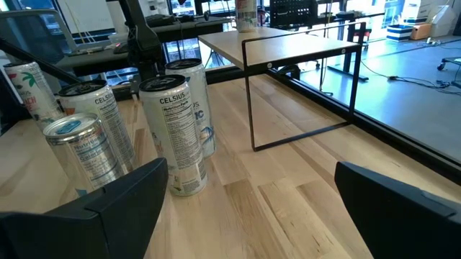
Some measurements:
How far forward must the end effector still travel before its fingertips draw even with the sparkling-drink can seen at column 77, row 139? 11.6 centimetres
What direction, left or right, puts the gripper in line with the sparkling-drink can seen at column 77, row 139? left
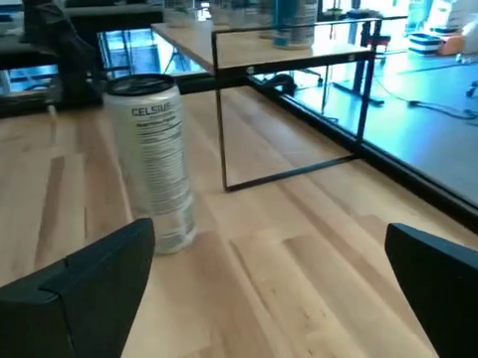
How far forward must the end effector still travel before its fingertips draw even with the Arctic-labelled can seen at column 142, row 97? 13.6 centimetres
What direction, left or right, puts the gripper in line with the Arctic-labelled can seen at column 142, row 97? left
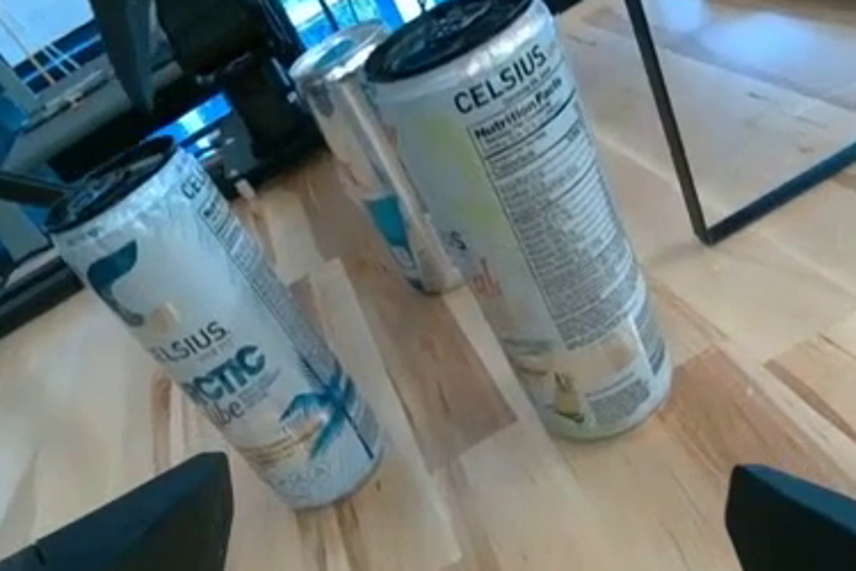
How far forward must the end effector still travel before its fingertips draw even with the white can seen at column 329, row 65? 26.5 centimetres
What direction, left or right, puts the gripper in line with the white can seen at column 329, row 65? left
